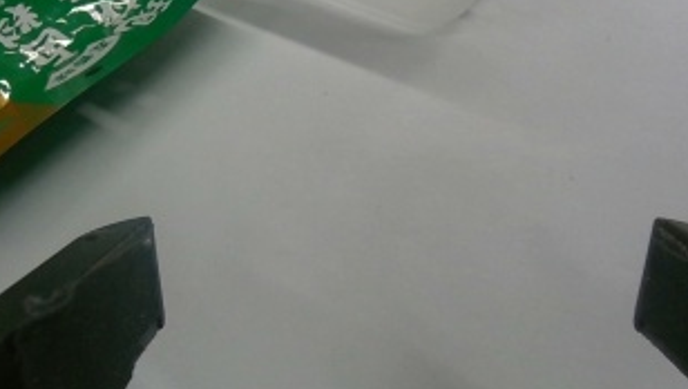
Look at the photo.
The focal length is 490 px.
- distance camera the spot at pixel [539, 124]
- 20.0 centimeters
- distance camera the spot at pixel [168, 374]
- 14.8 centimeters
- distance camera the spot at pixel [179, 202]
- 18.6 centimeters
- distance camera the spot at pixel [526, 135]
- 19.7 centimeters
